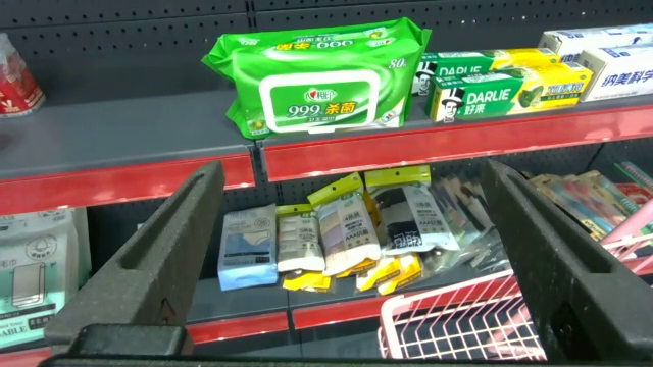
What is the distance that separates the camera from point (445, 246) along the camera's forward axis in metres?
0.701

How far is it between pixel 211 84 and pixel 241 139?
15.8 cm

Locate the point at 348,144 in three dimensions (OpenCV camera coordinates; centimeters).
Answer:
(2.4, -4.4, 38.7)

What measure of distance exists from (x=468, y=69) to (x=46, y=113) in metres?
0.546

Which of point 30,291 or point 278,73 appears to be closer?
point 278,73

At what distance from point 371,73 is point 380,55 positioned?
0.018 meters

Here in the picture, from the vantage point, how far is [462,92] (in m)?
0.387

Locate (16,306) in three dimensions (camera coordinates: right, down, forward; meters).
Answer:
(-0.573, 0.229, 0.618)

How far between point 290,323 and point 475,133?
523 millimetres

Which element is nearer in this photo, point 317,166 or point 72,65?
point 317,166

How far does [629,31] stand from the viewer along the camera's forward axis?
0.455 m

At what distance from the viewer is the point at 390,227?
709 millimetres

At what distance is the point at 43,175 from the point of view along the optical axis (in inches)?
13.99

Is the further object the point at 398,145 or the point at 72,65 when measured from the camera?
the point at 72,65

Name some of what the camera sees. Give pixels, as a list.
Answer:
- cart (460, 321)

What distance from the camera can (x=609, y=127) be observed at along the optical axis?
0.435 metres

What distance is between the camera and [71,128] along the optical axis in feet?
1.342

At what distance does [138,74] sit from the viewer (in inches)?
20.30
